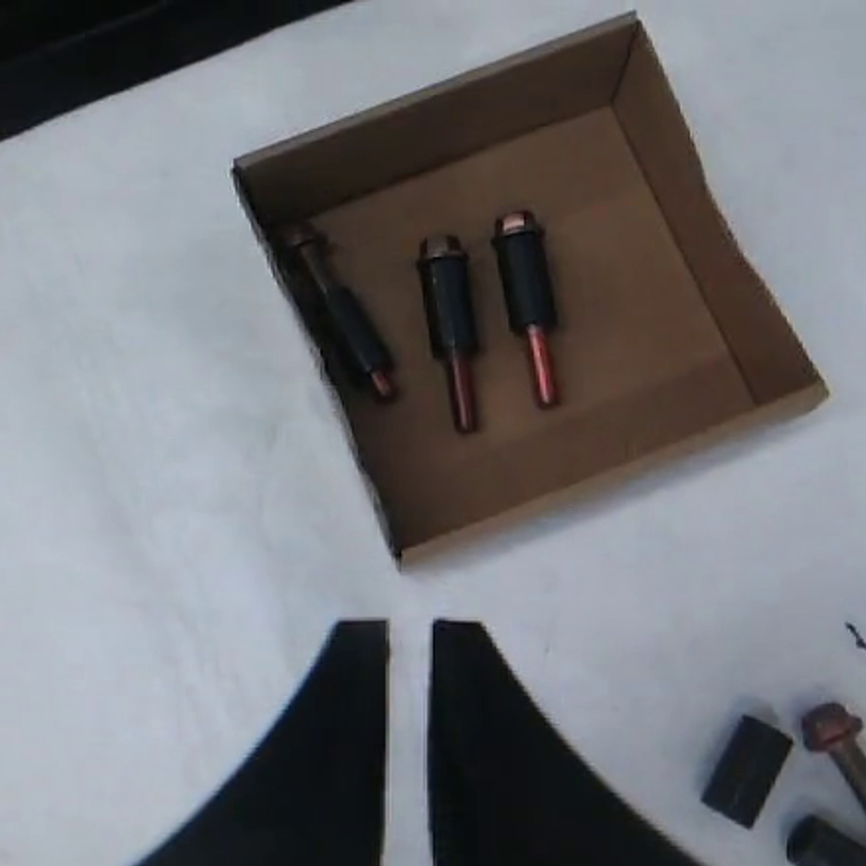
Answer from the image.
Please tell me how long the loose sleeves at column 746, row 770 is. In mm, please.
32 mm
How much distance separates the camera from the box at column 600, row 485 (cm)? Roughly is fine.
32 cm
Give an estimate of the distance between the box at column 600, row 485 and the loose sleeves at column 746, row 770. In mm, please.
101 mm
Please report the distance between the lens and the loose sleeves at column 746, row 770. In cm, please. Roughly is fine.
31 cm
